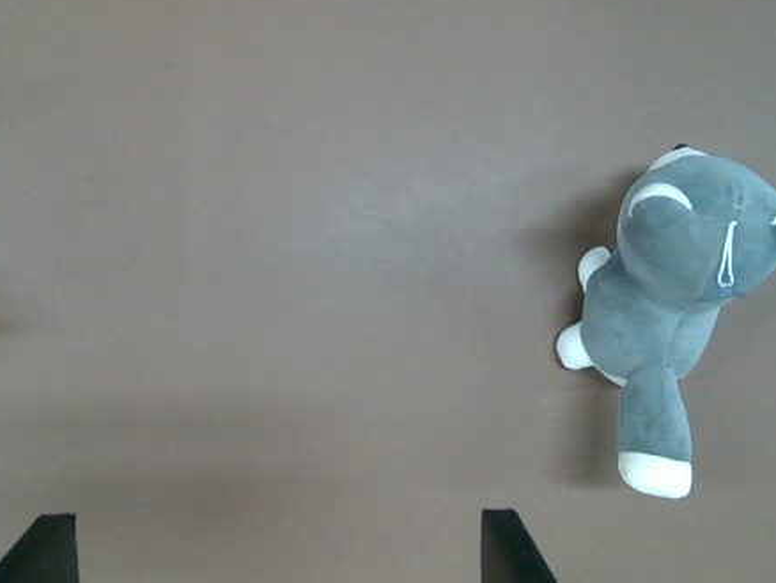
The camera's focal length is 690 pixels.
Would the hand remain short of the toy at pixel (707, 227) following a 100 mm forward move along its axis?
Yep
How far do I shift left or right to line up with the toy at pixel (707, 227)? Answer in a sentence.
Taken left-right from the claw, the toy at pixel (707, 227) is located 283 mm right.
